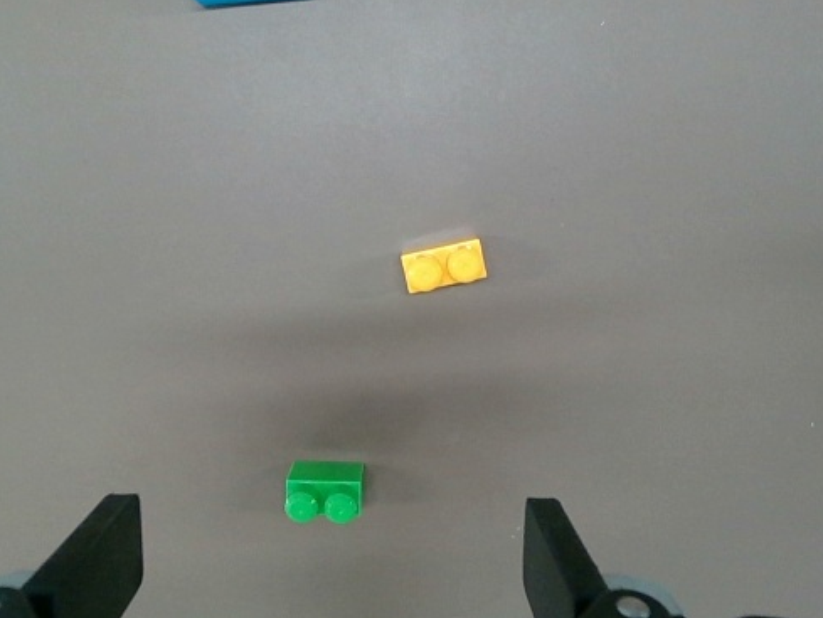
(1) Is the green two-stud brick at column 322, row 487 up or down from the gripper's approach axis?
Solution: Down.
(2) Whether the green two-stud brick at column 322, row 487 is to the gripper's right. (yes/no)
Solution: No.
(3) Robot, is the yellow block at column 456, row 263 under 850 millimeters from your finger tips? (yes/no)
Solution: Yes.
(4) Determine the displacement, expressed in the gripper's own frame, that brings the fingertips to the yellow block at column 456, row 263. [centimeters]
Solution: 7.0 centimeters right, 3.5 centimeters up, 33.6 centimeters forward.
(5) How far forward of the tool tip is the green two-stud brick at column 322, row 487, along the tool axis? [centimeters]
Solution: 35.7 centimeters forward.
